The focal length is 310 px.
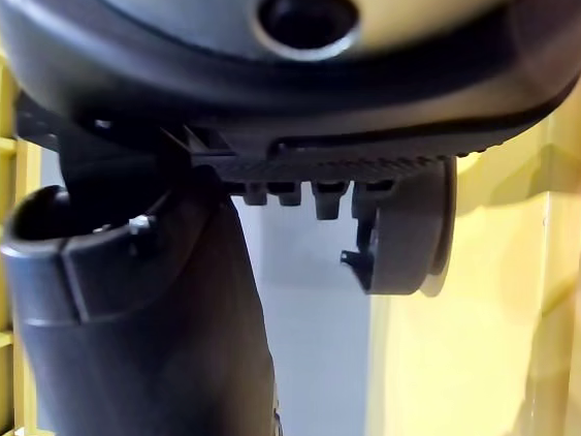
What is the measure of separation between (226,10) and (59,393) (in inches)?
2.62

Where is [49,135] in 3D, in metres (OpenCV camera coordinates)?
(-0.052, -0.018, 0.067)

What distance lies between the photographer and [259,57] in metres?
0.05

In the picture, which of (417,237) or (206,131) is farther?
(417,237)

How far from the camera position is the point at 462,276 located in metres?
0.15

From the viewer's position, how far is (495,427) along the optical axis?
0.11 metres

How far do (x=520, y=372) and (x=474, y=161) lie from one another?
0.08 meters

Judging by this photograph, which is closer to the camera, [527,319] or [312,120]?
[312,120]

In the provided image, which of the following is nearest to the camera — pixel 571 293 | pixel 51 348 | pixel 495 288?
pixel 51 348

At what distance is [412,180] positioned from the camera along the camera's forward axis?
153mm

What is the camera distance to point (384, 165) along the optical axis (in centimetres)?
7.7

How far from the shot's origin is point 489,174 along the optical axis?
124 mm

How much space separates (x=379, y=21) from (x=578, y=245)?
0.08 metres

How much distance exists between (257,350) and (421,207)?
117 mm

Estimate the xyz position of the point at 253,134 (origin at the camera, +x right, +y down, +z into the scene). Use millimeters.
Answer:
(-7, -16, 62)

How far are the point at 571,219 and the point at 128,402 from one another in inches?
4.25

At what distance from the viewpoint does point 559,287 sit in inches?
3.32

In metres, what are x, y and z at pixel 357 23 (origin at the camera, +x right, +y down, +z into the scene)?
(0.010, -0.029, 0.049)

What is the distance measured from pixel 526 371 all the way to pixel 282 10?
11.8 centimetres

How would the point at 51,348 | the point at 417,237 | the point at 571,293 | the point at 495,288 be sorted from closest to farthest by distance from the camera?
the point at 51,348
the point at 571,293
the point at 495,288
the point at 417,237

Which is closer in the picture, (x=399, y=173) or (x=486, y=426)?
(x=399, y=173)

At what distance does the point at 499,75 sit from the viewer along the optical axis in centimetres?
5.3

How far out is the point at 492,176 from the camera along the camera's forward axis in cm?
12.2
